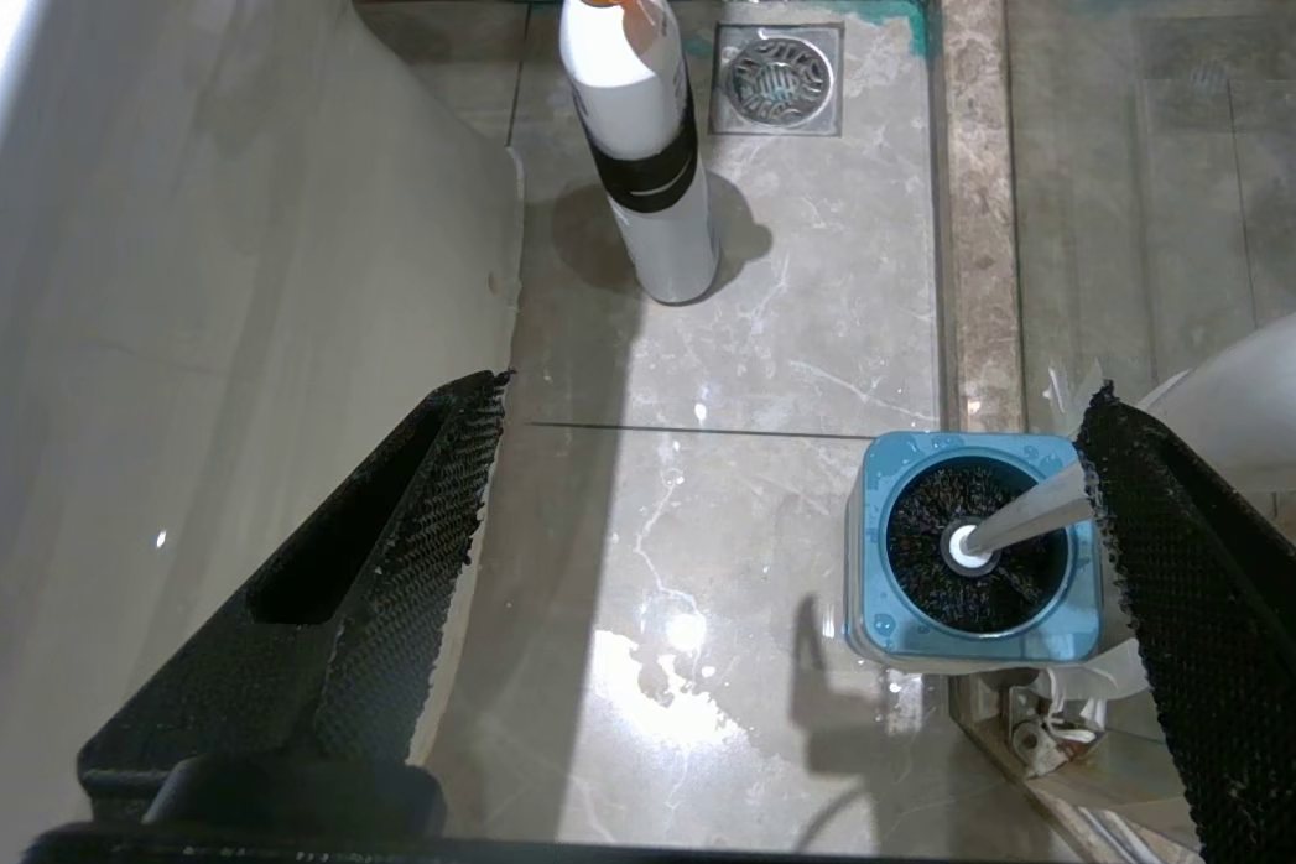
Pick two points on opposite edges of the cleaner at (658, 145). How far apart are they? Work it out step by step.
Actual span ≈ 5.7 cm
Edge pixels: (593, 158), (697, 138)
Span in pixels = √((697 − 593)² + (158 − 138)²) = 106 px
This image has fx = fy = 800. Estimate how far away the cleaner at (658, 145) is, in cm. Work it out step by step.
Distance = focal length × actual span ÷ span in pixels = 800 × 5.7 ÷ 106 = 43.0 cm
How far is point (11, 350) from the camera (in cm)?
15.5
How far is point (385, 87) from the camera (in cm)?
39.2
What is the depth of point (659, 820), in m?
0.49
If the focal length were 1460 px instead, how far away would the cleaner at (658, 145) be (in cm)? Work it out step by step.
Distance = focal length × actual span ÷ span in pixels = 1460 × 5.7 ÷ 106 = 78.5 cm
